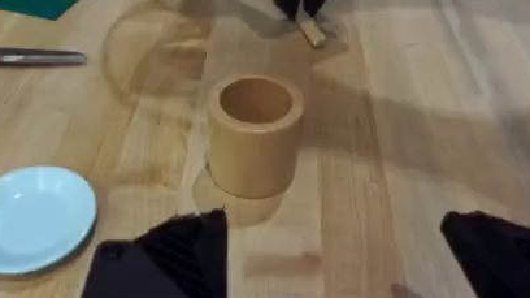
will need to grip the tan cylindrical container, how wide is it
Answer in meters. 0.054
Tell me how far into the scene the tan cylindrical container sits, measured from the camera. Answer in meters. 0.306
What's the camera's distance to the light-blue dish, in meters? 0.283
